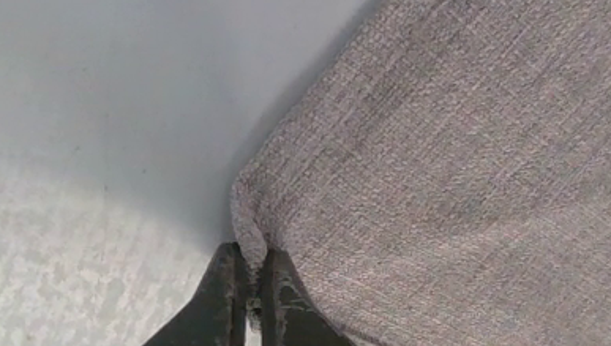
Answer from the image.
- the surface at (177, 41) ↔ the cloth seen at (605, 149) distance: 10.9 centimeters.
- farther object (the cloth seen at (605, 149) | the surface at (425, 19)): The cloth seen at (605, 149).
- distance from camera to the surface at (411, 81): 14.7 centimeters.
